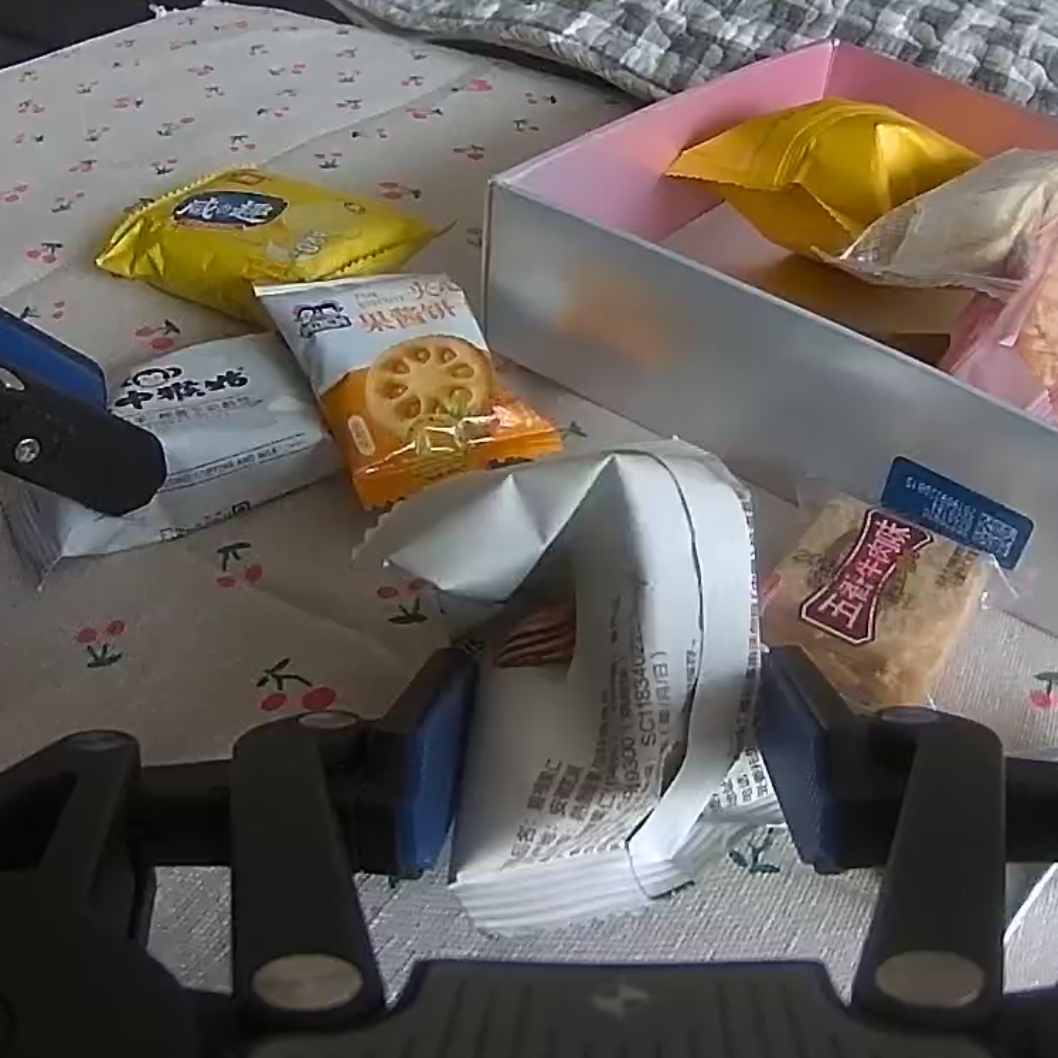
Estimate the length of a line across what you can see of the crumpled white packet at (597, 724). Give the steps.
Actual size: about 5.8 cm
Endpoints: (540, 463), (638, 910)
Size in the image = sqrt((638 - 540)^2 + (910 - 463)^2) = 458 px
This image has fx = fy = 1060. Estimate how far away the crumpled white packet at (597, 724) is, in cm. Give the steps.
Depth = focal length * actual size / size in the image = 1060 * 5.8 / 458 = 13.4 cm
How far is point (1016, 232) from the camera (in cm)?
23.7
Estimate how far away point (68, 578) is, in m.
0.194
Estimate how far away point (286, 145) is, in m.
0.374
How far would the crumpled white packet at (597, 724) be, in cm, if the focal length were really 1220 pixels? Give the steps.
Depth = focal length * actual size / size in the image = 1220 * 5.8 / 458 = 15.4 cm
